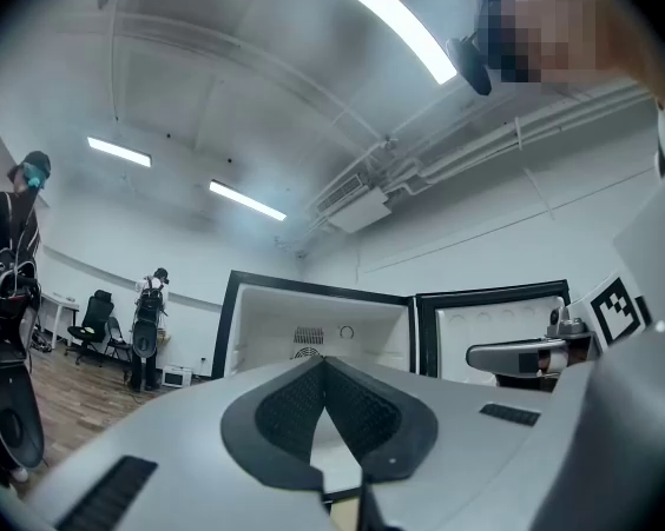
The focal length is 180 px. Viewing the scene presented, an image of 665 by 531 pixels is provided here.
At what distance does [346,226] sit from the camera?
2953mm

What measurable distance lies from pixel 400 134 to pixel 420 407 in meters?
2.73

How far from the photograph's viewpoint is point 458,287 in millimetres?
1723

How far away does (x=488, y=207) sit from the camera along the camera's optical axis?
1.62 m

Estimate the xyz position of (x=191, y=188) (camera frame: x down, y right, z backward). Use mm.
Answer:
(-1451, -2627, -2661)

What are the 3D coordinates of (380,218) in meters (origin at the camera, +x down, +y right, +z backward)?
(-0.729, 0.735, -2.649)

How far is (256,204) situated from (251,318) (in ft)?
7.94

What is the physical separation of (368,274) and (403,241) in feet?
2.47

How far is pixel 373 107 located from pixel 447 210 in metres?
1.57

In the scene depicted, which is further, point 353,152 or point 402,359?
point 353,152

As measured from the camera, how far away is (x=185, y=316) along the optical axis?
2670mm

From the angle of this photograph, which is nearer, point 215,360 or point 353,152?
point 215,360

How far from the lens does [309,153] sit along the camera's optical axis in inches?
91.63

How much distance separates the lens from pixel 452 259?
1851mm

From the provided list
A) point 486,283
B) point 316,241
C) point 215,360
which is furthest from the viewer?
point 316,241

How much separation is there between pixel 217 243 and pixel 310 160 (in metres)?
2.48

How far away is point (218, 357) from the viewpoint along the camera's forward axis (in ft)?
0.81

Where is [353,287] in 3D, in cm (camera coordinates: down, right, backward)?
(37.9, 34.9, -297.5)

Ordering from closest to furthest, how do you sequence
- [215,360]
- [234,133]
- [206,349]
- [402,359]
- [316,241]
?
[215,360] < [402,359] < [234,133] < [206,349] < [316,241]

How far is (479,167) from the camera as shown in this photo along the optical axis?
5.833 ft

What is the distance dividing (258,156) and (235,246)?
78.31 inches

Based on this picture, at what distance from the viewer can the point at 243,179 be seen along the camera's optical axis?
268.9cm
